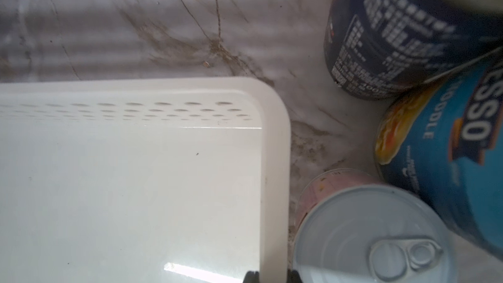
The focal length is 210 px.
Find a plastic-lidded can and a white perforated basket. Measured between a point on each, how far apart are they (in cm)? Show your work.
Plastic-lidded can: pixel (374, 259), depth ≈ 10.0 cm
White perforated basket: pixel (132, 178), depth ≈ 17.7 cm
Offset across the image ≈ 16.9 cm
Depth offset = 17.7 − 10.0 = 7.7 cm
Straight-line distance = √(offset across the image² + depth offset²) = √(16.9² + 7.7²) = 18.6 cm
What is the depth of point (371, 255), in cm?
9.9
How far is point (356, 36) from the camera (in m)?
0.087
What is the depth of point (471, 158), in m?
0.067
